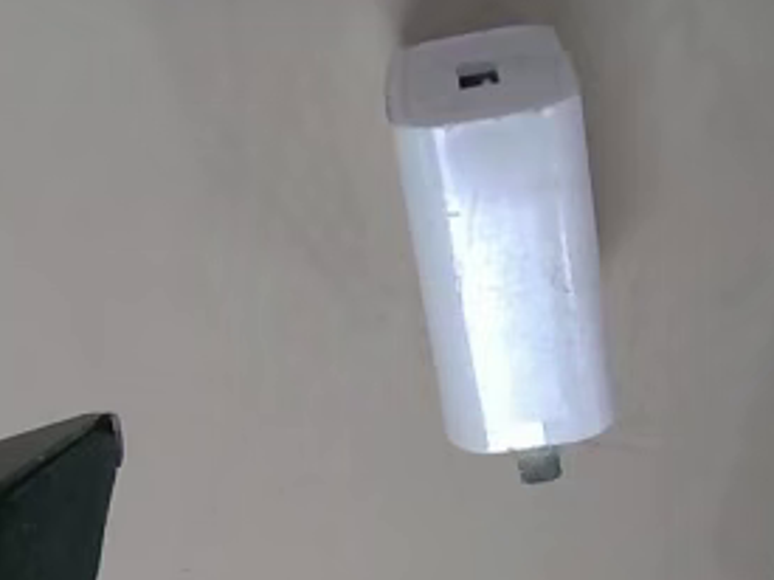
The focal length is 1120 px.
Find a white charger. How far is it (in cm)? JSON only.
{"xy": [505, 277], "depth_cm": 13.4}
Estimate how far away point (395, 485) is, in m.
0.191
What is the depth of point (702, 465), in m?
0.188
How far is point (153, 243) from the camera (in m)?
0.166
